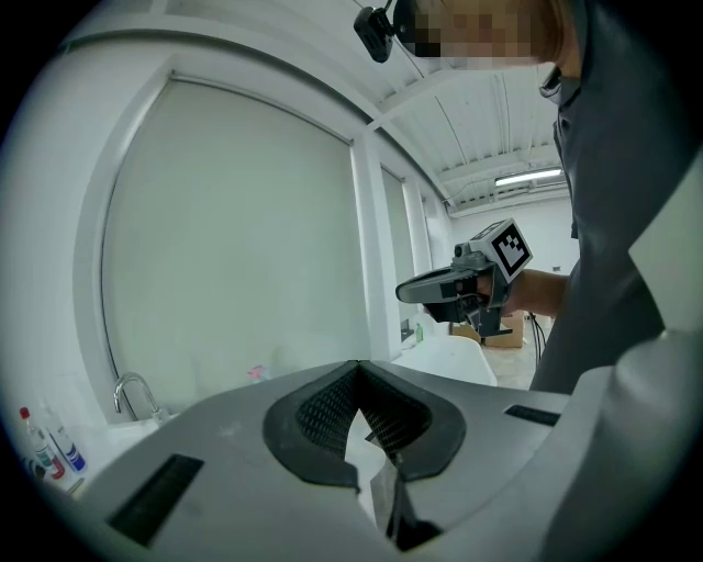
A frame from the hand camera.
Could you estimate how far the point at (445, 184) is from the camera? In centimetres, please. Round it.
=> 250
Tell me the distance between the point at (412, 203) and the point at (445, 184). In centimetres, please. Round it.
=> 114
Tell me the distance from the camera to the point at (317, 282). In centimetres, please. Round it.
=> 106
